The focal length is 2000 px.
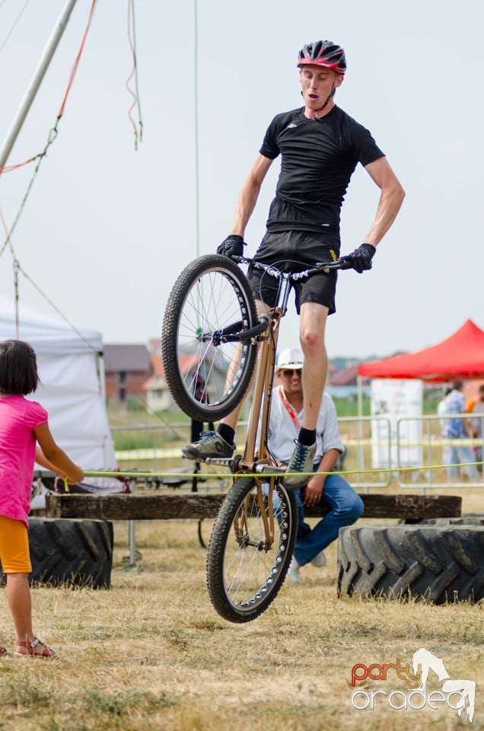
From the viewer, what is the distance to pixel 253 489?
1167 centimetres

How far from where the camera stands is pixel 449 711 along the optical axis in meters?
7.41

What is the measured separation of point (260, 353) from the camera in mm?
11531

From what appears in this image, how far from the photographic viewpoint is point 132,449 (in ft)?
102

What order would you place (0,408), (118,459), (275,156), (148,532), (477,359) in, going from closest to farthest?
(0,408), (275,156), (148,532), (118,459), (477,359)

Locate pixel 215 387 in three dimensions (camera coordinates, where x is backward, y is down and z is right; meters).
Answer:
(-11.30, 0.13, -0.15)

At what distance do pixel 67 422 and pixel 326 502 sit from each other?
10.6 meters

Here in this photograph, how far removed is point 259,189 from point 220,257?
1.70 meters

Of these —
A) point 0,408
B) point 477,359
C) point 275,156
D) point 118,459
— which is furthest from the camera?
point 477,359

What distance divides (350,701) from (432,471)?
2176 centimetres

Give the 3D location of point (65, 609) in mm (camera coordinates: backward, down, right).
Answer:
(-13117, 1601, -1156)

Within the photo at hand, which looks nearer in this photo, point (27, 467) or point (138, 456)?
point (27, 467)

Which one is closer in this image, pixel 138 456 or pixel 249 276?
pixel 249 276

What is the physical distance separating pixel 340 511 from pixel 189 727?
8.99 m

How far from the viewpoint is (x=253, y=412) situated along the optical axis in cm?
1155

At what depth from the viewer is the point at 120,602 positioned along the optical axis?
44.9ft

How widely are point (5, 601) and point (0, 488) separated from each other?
3.75m

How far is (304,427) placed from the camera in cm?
1185

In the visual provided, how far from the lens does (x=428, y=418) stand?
27.7 metres

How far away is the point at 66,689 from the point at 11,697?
0.33 meters

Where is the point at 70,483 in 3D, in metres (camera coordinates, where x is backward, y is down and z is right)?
(-10.59, 0.62, -0.91)

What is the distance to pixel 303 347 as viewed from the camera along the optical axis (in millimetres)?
11359

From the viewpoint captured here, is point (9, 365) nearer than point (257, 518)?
Yes
